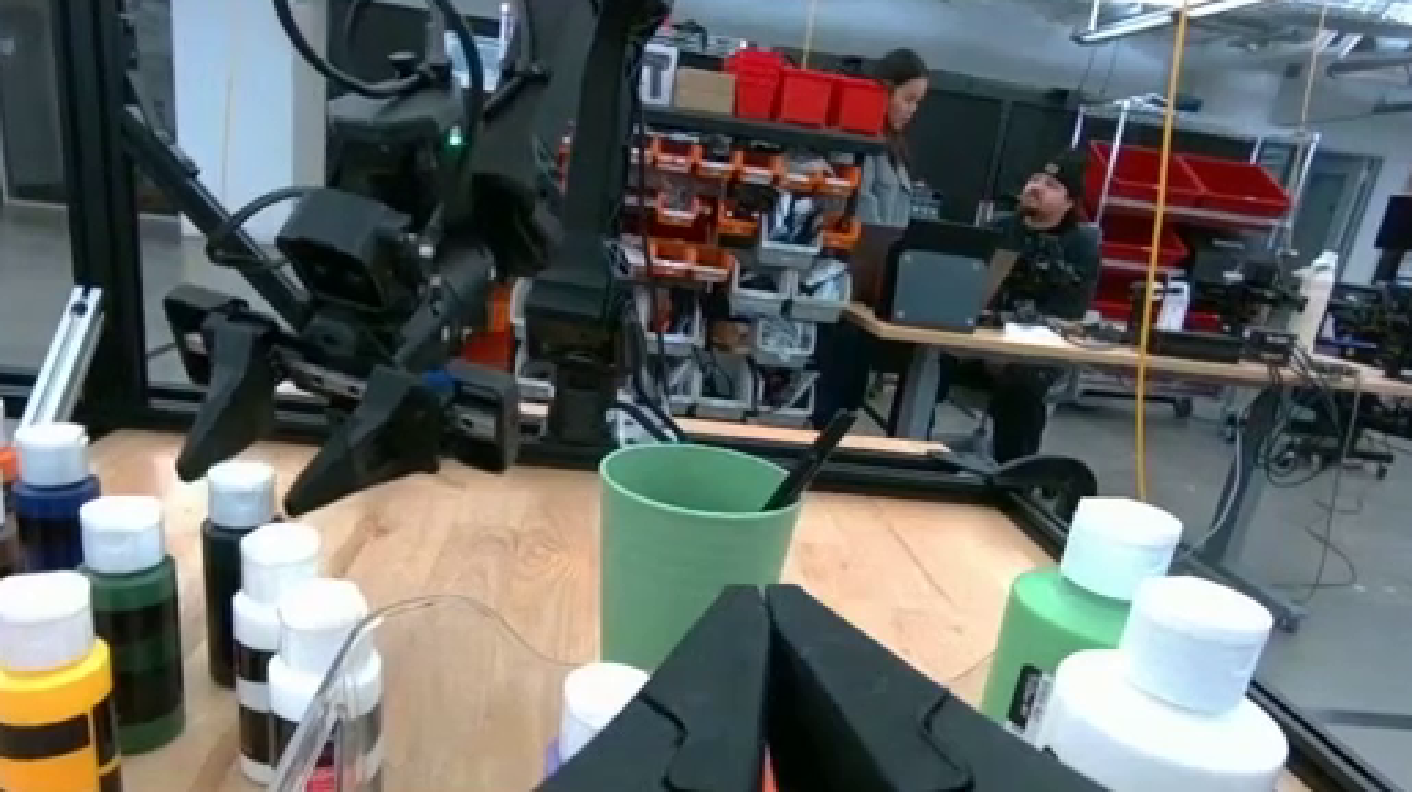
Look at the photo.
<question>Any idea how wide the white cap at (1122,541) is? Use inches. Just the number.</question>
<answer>1.1</answer>
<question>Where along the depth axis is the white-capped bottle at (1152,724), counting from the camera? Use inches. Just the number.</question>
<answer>8.0</answer>
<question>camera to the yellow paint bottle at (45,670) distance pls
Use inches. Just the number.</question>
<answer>10.6</answer>
